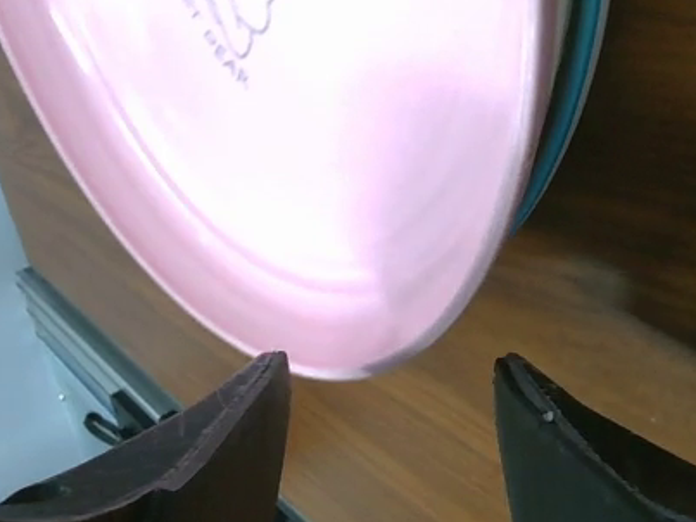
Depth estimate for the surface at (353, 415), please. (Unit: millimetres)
Approximately 276 mm
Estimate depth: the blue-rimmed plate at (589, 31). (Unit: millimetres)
Approximately 107 mm
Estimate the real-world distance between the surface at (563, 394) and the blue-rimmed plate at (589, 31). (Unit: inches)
Approximately 2.3 in
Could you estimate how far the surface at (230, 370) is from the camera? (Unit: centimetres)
Approximately 35.9 cm
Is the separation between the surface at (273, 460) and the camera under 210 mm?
Yes
